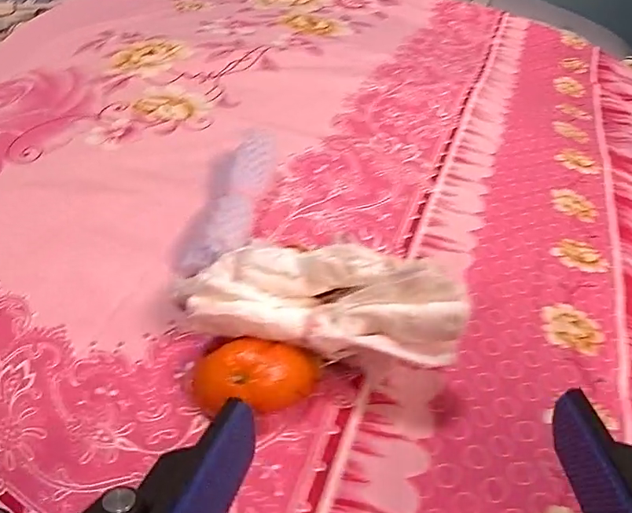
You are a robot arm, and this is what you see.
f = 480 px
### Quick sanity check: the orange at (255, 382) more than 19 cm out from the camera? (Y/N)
Y

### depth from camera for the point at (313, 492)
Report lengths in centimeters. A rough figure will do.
It's about 23 cm away.

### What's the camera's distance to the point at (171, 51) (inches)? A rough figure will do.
Roughly 24 in.

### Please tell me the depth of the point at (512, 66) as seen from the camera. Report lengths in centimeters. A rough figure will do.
Roughly 69 cm from the viewpoint.

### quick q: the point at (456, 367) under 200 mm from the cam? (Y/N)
N

